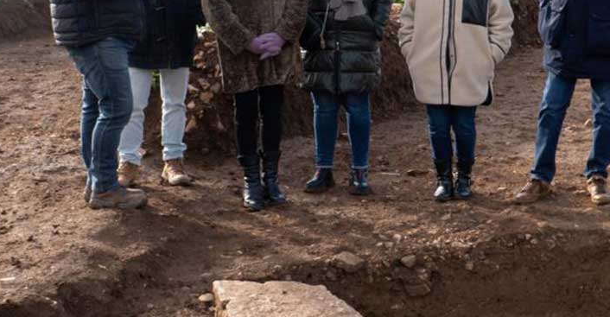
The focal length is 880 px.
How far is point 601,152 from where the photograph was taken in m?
5.18

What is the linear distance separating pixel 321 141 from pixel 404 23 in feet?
2.95

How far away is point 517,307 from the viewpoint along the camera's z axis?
4706mm

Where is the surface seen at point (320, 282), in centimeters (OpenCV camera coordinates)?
(8, 64, 453)

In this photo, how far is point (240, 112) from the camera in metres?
5.21

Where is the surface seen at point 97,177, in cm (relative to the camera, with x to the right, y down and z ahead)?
(-119, 11, 513)

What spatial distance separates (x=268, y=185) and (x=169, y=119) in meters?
0.81

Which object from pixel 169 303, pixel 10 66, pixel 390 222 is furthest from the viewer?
pixel 10 66

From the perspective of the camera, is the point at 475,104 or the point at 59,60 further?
the point at 59,60

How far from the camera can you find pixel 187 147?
6.26 m

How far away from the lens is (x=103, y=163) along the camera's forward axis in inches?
200

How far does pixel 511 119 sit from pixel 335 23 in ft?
9.16

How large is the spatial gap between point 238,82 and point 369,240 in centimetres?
116

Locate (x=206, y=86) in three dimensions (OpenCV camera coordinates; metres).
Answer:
(-0.72, -0.53, 6.49)

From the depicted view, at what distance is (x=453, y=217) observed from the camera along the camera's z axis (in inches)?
201

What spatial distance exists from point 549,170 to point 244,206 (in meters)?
1.87

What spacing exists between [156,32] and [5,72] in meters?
4.56

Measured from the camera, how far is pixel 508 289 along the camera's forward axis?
15.5 feet

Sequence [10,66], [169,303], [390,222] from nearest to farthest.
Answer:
1. [169,303]
2. [390,222]
3. [10,66]

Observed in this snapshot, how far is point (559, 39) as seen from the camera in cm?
495

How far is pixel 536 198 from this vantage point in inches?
207

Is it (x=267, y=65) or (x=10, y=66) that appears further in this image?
(x=10, y=66)

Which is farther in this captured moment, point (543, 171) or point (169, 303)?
point (543, 171)
